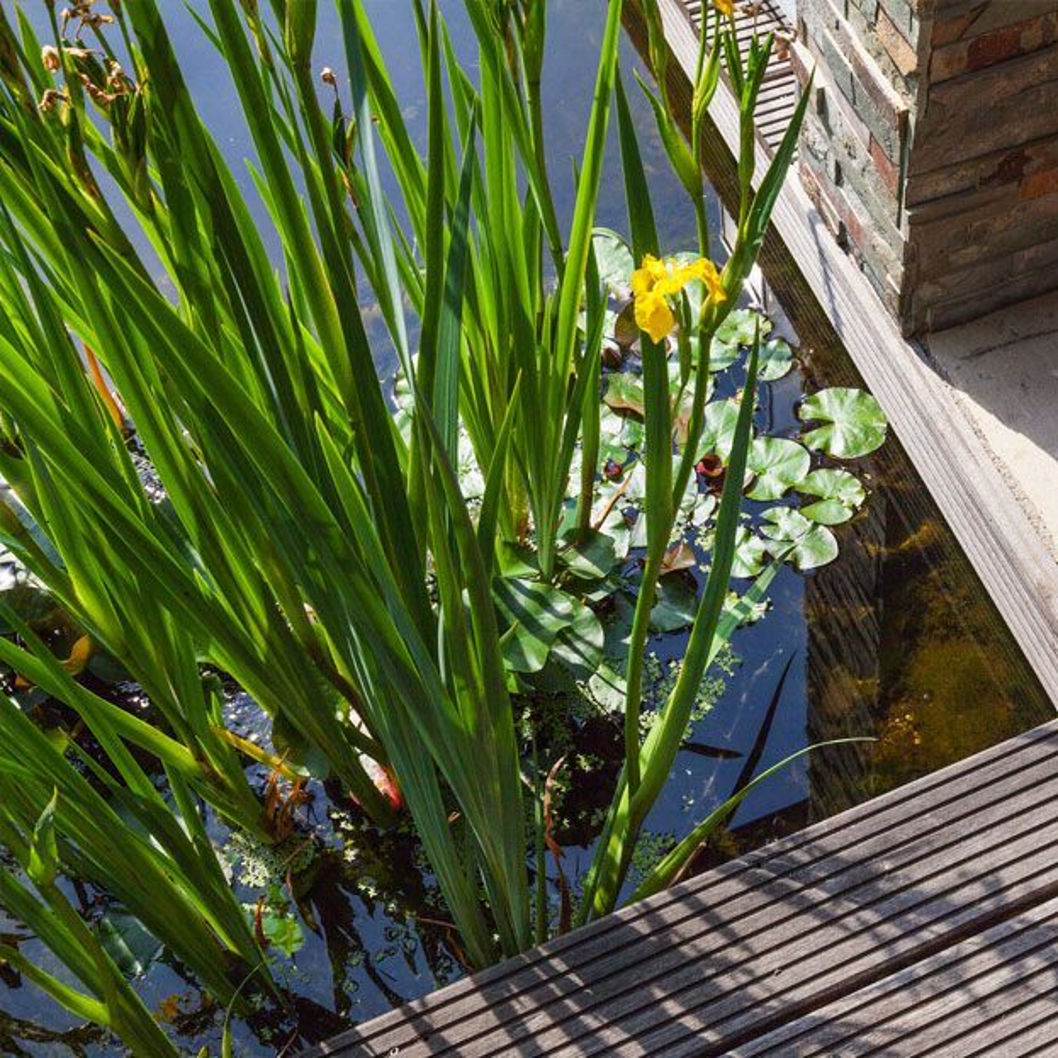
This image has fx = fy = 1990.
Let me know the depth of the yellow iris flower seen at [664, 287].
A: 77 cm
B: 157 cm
B
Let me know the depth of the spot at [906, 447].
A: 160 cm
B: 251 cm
B
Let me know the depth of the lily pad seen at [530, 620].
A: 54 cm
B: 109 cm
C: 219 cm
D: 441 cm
C
